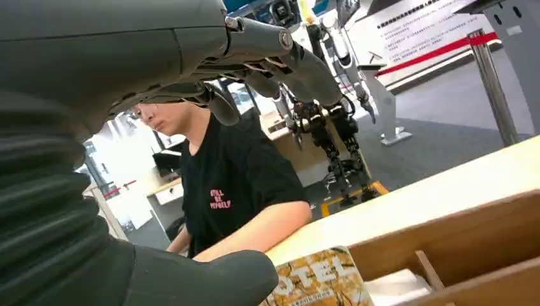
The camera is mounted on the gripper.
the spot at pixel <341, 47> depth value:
1818 millimetres
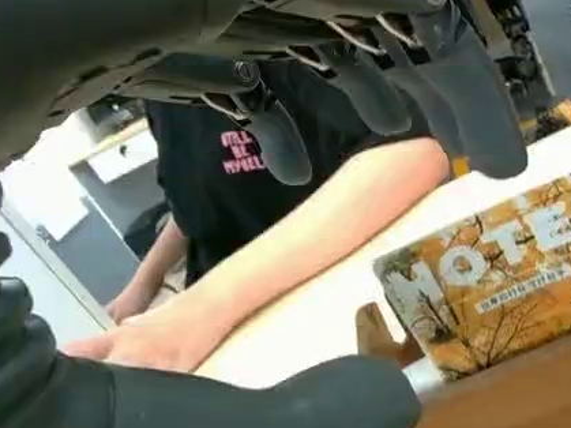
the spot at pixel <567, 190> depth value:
112 millimetres
